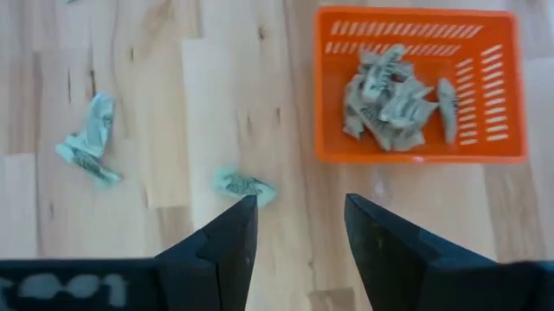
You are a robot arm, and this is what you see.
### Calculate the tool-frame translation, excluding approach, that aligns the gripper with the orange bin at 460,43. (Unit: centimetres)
Move the gripper 14.4 centimetres right and 6.7 centimetres up.

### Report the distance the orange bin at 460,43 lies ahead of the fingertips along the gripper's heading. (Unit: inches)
About 6.3 inches.

